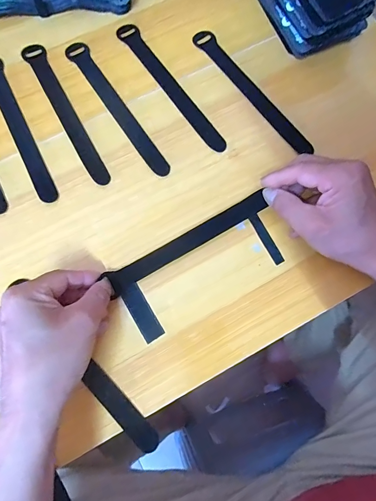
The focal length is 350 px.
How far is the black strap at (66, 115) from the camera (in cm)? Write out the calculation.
Edge pixels: (29, 46), (107, 184)
True size ≈ 17.6 cm
Apparent size = √((107 - 29)² + (184 - 46)²) = 159 px
Depth = focal length × true size / apparent size = 350 × 17.6 / 159 = 38.7 cm
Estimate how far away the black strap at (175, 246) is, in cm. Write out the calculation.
Edge pixels: (111, 285), (265, 201)
True size ≈ 17.9 cm
Apparent size = √((265 - 111)² + (285 - 201)²) = 175 px
Depth = focal length × true size / apparent size = 350 × 17.9 / 175 = 35.8 cm
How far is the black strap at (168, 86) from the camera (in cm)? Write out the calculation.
Edge pixels: (123, 26), (225, 150)
True size ≈ 18.2 cm
Apparent size = √((225 - 123)² + (150 - 26)²) = 161 px
Depth = focal length × true size / apparent size = 350 × 18.2 / 161 = 39.6 cm
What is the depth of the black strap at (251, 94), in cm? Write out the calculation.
Edge pixels: (197, 33), (312, 154)
True size ≈ 18.8 cm
Apparent size = √((312 - 197)² + (154 - 33)²) = 167 px
Depth = focal length × true size / apparent size = 350 × 18.8 / 167 = 39.4 cm
